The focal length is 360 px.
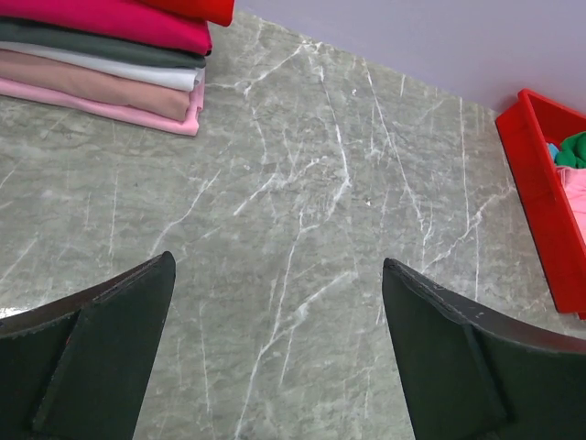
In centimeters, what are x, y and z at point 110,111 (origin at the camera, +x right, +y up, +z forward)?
(-18.8, 11.5, 36.8)

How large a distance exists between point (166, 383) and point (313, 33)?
1.779ft

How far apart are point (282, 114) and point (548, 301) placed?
0.536m

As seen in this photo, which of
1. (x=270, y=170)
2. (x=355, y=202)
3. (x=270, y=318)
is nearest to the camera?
(x=270, y=318)

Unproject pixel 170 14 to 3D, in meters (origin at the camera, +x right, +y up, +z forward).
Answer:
(-0.110, 0.189, 0.323)

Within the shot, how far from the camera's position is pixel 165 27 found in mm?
322

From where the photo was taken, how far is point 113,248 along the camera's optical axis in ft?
1.097

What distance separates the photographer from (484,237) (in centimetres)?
58.5

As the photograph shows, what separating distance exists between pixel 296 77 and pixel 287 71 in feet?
0.053

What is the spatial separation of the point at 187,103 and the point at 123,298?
0.317 metres

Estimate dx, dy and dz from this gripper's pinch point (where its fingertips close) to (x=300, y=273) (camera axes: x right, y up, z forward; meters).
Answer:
(0.016, -0.041, 0.262)

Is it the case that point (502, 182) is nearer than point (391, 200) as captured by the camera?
No

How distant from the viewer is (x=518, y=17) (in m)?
0.572

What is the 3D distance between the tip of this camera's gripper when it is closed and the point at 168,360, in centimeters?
22.7

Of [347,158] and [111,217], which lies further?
[347,158]

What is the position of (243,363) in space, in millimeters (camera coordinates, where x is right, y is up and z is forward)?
(-47, -137, 347)

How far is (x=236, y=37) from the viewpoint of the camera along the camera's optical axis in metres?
0.508

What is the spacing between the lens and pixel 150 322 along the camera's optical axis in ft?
0.409

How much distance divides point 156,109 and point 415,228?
1.235 feet

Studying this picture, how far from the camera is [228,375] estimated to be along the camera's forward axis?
0.337 meters

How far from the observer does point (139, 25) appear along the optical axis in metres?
0.315

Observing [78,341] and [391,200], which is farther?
[391,200]

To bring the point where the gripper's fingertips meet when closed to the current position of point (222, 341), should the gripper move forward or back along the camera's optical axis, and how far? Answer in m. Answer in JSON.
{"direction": "forward", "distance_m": 0.197}

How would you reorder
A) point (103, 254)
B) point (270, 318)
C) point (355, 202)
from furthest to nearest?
1. point (355, 202)
2. point (270, 318)
3. point (103, 254)

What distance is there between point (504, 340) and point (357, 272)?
38.3 centimetres

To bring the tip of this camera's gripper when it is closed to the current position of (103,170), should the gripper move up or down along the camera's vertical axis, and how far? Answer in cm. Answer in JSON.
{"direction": "up", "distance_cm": 6.9}

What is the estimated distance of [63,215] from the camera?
327 millimetres
